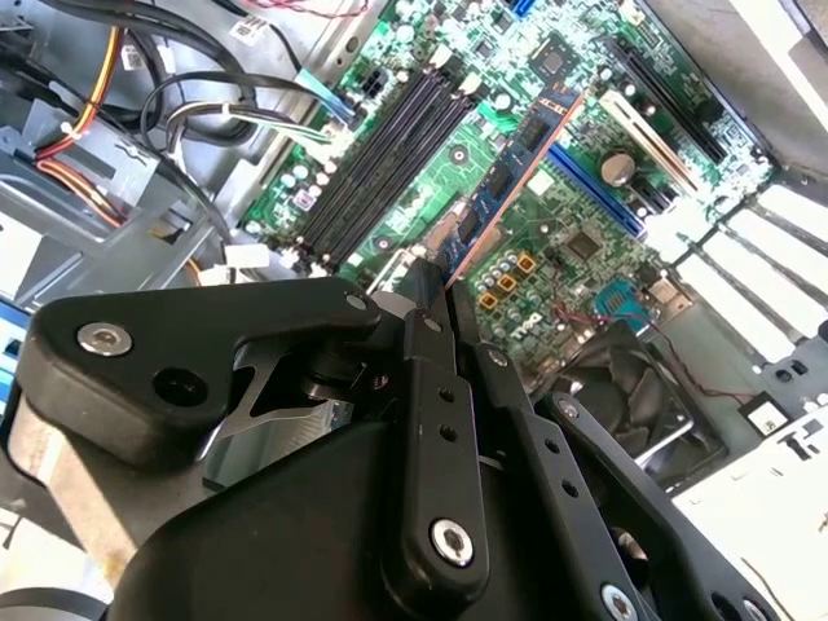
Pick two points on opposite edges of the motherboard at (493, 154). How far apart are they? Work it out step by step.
Physical span ≈ 24.1 cm
Edges: (354, 58), (665, 273)
Apparent span = √((665 - 354)² + (273 - 58)²) = 378 px
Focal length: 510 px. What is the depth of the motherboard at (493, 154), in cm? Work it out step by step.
Depth = focal length × physical span / apparent span = 510 × 24.1 / 378 = 32.5 cm
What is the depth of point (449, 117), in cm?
29.1
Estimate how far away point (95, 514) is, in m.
0.06
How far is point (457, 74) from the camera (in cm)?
27.8
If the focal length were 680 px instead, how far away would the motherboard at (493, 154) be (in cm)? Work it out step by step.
Depth = focal length × physical span / apparent span = 680 × 24.1 / 378 = 43.4 cm
